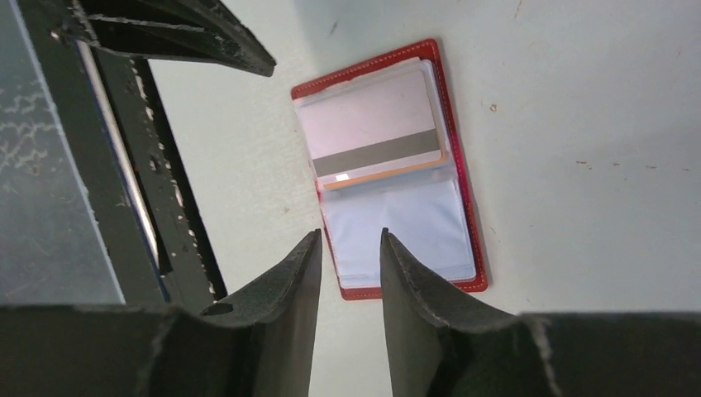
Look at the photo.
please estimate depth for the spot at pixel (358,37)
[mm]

~232 mm.

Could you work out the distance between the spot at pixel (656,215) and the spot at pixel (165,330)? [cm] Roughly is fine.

~24 cm.

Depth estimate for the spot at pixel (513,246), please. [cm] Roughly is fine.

~22 cm.

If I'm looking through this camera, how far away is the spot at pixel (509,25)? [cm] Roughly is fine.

~20 cm.

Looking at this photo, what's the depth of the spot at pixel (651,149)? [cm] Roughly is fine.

~18 cm.

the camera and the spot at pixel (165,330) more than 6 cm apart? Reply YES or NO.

NO.

